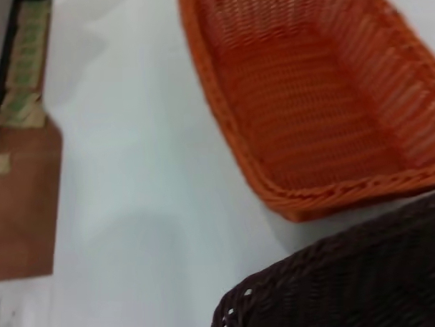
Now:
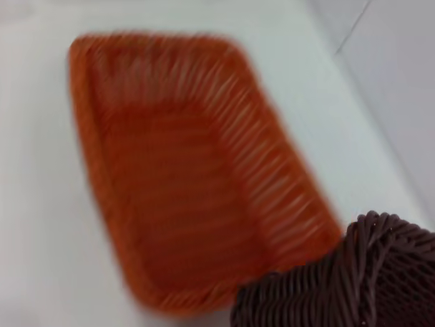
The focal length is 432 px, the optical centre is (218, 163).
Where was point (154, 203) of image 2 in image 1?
[274, 126]
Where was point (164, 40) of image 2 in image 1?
out of view
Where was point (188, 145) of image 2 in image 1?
[306, 69]
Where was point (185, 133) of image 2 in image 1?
[302, 57]
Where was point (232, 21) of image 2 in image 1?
out of view
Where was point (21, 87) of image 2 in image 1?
[144, 39]
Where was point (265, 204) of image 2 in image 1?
[397, 115]
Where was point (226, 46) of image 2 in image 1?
out of view
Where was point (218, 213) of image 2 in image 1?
[343, 131]
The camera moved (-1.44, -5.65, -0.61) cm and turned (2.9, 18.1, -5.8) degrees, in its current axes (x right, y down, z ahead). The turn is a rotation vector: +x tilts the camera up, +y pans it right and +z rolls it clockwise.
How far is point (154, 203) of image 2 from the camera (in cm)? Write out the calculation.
Same point in image 1: (274, 126)
Lens distortion: small
Corrected for the turn = (274, 126) rotated by (-2.9, -18.1, 5.8) degrees = (139, 147)
Disparity in y = 147 − 203 = -56 px
Pixels from centre = 147 − 163 = -16 px
Depth = (focal length × move down − pixels from centre × move ahead) ÷ disparity = (432 × (-5.65) − (-16) × (-0.61)) ÷ (-56) = (-2440.8 − 9.76) ÷ (-56) = -2450.56 ÷ (-56) = 43.8 cm
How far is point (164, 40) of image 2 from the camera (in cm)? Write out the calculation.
Same point in image 1: out of view, so can't triangulate
Depth ≈ 46.4 cm
